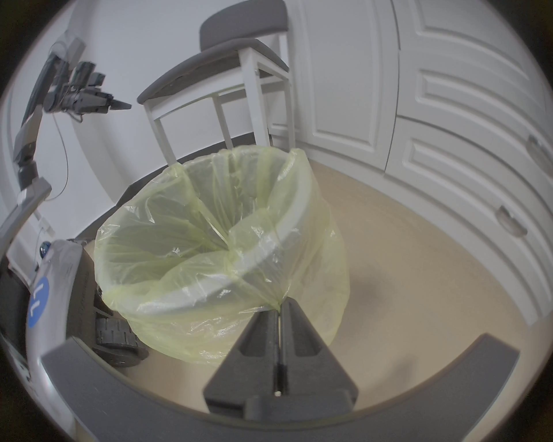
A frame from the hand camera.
The depth of point (389, 155) is 0.364 m.
Looking through the camera, point (327, 123) is about 0.508 m away.
From the viewpoint of this photo, point (239, 142) is 1.053 m away.
